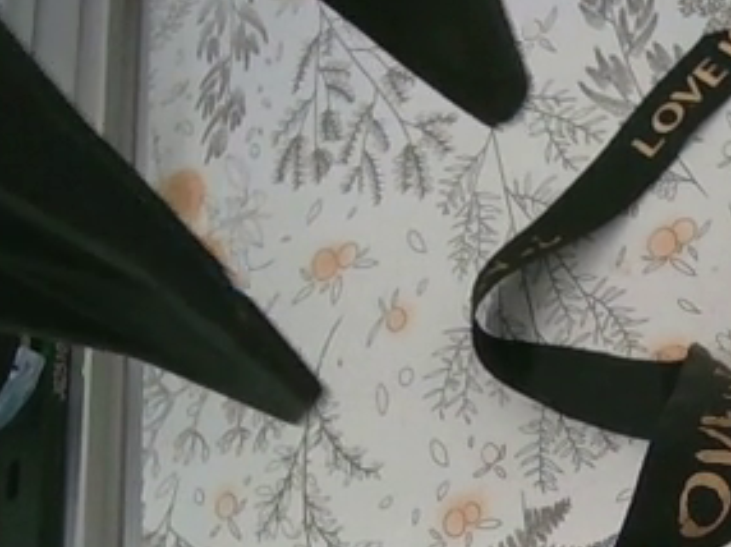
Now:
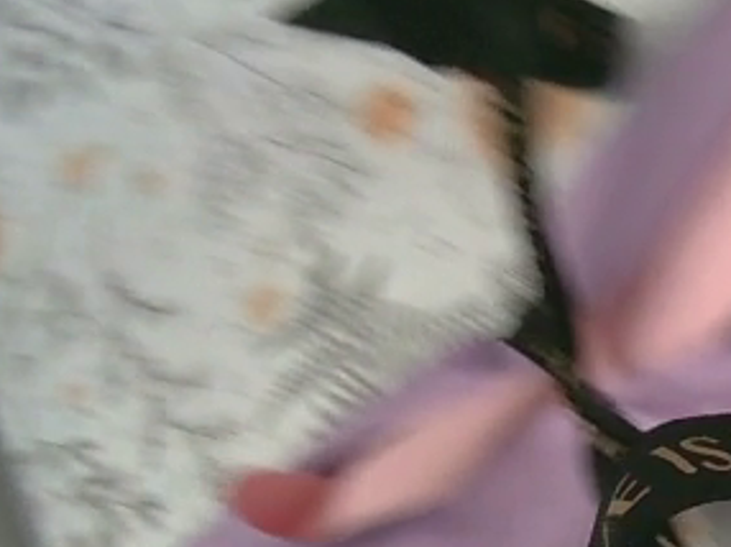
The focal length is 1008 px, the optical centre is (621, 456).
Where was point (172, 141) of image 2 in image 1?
[438, 286]
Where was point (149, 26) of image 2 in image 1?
[463, 152]
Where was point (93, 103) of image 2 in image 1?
[373, 203]
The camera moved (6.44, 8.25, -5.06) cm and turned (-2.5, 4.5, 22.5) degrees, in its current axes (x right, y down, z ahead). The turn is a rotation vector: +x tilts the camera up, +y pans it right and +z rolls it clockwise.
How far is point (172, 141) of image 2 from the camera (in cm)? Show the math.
Same point in image 1: (438, 286)
Lens distortion: small
Corrected for the turn = (438, 286) rotated by (2.5, -4.5, -22.5) degrees = (294, 339)
Parallax in y = 339 - 141 = 198 px
Pixels from centre = 339 - 456 = -117 px
Depth = (focal length * move down - pixels from centre * move ahead) / parallax = (1008 * 8.25 - (-117) * (-5.06)) / 198 = (8316 - 592.02) / 198 = 7723.98 / 198 = 39.0 cm
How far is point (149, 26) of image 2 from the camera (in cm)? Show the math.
Same point in image 1: (463, 152)
Lens distortion: small
Corrected for the turn = (463, 152) rotated by (2.5, -4.5, -22.5) degrees = (263, 200)
Parallax in y = 200 - 26 = 174 px
Pixels from centre = 200 - 456 = -256 px
Depth = (focal length * move down - pixels from centre * move ahead) / parallax = (1008 * 8.25 - (-256) * (-5.06)) / 174 = (8316 - 1295.36) / 174 = 7020.64 / 174 = 40.3 cm
